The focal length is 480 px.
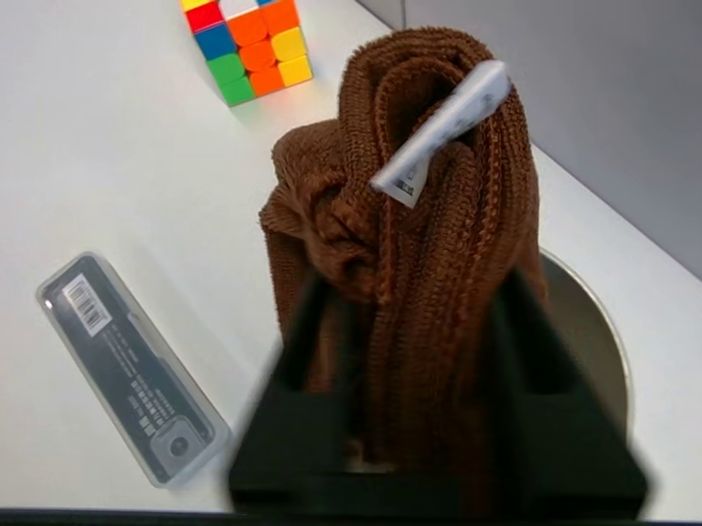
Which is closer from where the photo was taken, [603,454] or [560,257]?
[603,454]

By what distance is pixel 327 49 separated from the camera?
324 millimetres

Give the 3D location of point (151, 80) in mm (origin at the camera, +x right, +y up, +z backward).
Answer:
(-135, 123, -327)

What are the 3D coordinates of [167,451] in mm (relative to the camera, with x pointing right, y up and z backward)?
(-81, -83, -212)

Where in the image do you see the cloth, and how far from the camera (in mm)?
(409, 183), 101 mm

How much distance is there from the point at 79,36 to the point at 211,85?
118 mm

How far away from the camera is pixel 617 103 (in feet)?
0.656

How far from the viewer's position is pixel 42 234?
0.281 metres

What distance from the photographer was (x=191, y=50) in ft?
1.102

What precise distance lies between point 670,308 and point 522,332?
17.7 cm

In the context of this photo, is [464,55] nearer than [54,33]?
Yes

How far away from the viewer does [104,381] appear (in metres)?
0.228

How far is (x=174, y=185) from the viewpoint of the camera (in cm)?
28.8

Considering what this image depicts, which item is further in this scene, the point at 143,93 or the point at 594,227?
the point at 143,93

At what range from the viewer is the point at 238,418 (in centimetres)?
22.6

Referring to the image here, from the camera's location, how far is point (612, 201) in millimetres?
242

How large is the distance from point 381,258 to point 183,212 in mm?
210

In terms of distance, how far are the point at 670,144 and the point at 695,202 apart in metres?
0.029
